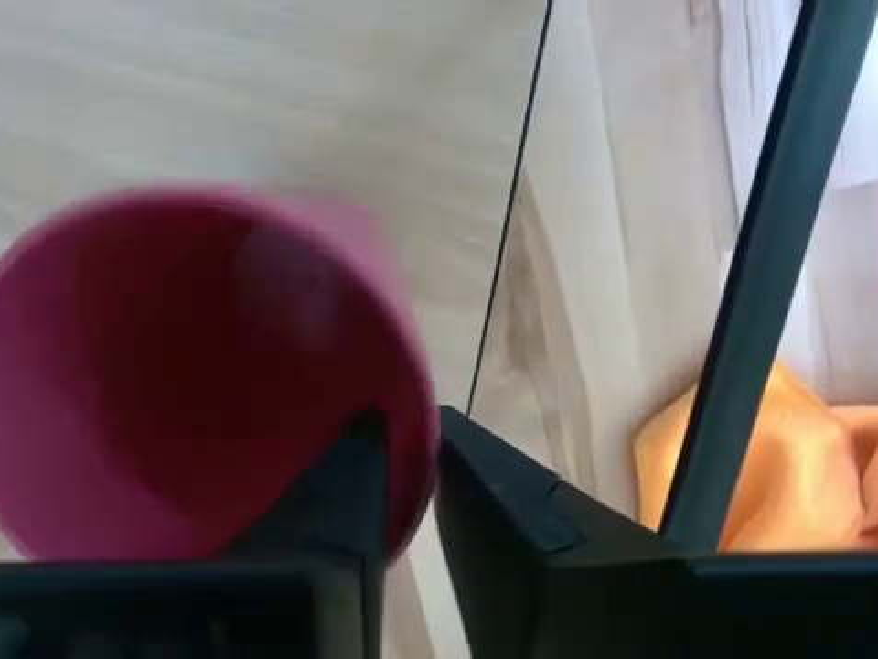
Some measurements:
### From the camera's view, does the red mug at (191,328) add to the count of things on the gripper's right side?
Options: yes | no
no

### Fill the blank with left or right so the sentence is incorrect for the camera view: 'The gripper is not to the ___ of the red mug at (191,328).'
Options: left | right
right

